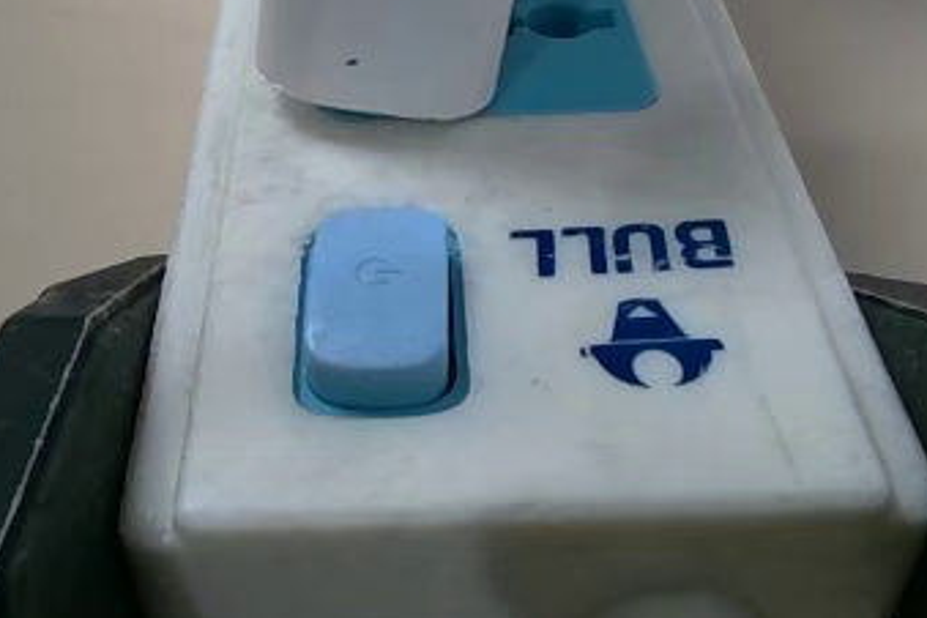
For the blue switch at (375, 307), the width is 10 mm.
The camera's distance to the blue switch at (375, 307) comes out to 76 mm.
